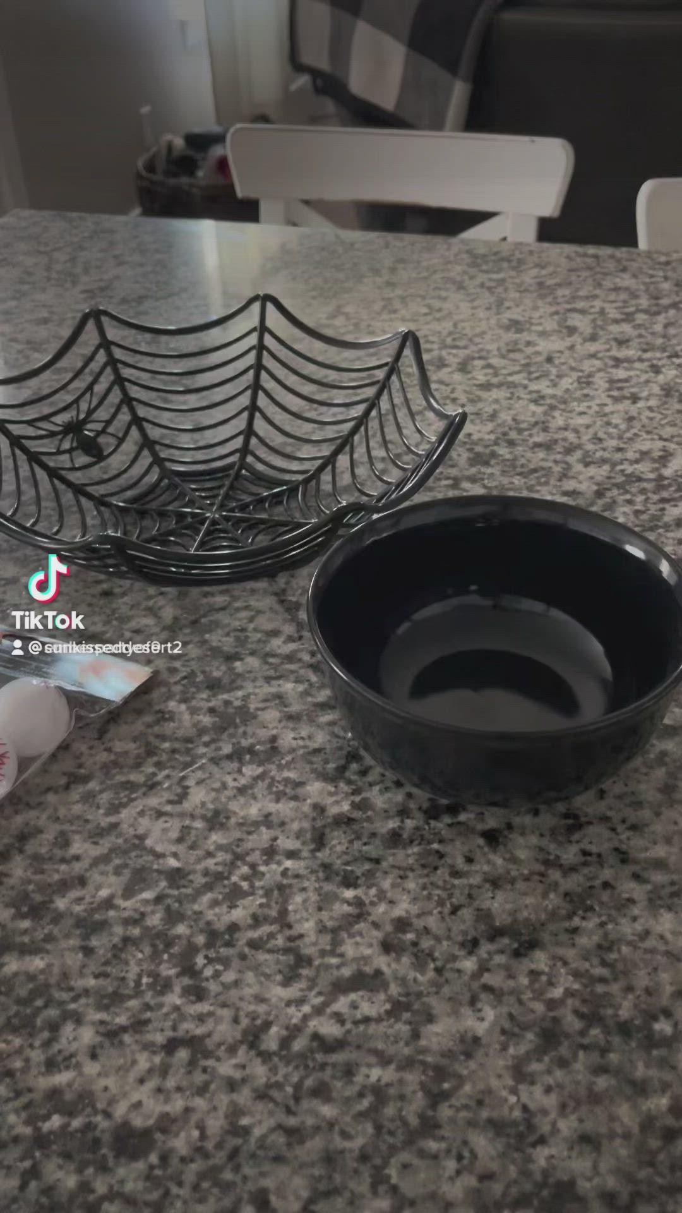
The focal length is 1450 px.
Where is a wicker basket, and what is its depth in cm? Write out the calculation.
Pixel: (189, 197)
Endpoints: (137, 182), (257, 215)
Apparent span = √((257 − 137)² + (215 − 182)²) = 124 px
Actual span ≈ 27.6 cm
Depth = focal length × actual span / apparent span = 1450 × 27.6 / 124 = 322.7 cm
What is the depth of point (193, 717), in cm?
105.0
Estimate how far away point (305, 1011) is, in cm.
91.8
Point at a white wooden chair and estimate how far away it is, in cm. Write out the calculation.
Pixel: (402, 172)
Endpoints: (230, 163), (567, 182)
Apparent span = √((567 − 230)² + (182 − 163)²) = 338 px
Actual span ≈ 40.8 cm
Depth = focal length × actual span / apparent span = 1450 × 40.8 / 338 = 175.0 cm
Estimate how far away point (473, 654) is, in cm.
105.9
